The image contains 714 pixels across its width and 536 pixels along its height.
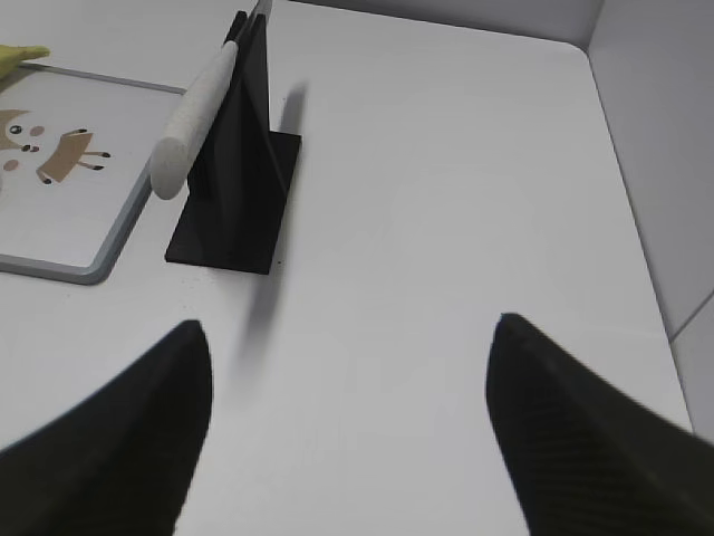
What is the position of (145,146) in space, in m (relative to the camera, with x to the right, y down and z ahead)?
(-0.183, -0.086, 0.471)

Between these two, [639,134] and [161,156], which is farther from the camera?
[639,134]

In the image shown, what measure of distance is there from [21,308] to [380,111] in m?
0.348

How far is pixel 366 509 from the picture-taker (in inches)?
12.55

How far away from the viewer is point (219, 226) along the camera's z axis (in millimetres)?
375

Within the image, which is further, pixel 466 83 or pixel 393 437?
pixel 466 83

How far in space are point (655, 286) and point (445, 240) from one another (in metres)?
0.171

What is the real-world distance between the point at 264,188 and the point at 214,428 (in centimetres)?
19.5

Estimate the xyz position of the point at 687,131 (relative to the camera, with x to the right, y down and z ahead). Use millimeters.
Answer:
(256, -90, 430)

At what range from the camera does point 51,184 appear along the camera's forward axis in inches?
17.12

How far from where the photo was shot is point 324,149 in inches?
19.69

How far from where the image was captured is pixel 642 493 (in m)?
0.064

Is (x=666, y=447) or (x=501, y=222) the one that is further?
(x=501, y=222)

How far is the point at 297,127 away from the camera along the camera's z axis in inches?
20.21

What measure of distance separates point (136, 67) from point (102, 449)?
0.543 m

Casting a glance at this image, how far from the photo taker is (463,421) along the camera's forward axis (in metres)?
0.357

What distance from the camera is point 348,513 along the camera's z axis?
1.040 feet

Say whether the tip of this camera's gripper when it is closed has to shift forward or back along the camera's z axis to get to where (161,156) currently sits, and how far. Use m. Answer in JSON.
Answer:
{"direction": "forward", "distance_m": 0.151}

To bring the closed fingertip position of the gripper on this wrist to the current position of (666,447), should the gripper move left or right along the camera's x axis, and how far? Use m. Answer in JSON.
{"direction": "right", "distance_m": 0.041}

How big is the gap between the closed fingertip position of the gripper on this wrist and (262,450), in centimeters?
24.0

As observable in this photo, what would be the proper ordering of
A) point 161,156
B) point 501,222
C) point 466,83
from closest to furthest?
point 161,156 < point 501,222 < point 466,83

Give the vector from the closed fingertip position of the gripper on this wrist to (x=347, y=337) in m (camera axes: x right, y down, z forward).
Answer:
(-0.007, 0.038, 0.264)

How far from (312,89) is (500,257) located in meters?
0.254

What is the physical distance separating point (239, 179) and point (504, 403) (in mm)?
319

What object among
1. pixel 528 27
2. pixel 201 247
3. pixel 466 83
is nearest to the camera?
pixel 201 247

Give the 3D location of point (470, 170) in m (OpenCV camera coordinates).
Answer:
(0.102, -0.070, 0.502)

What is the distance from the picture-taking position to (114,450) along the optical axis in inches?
2.94
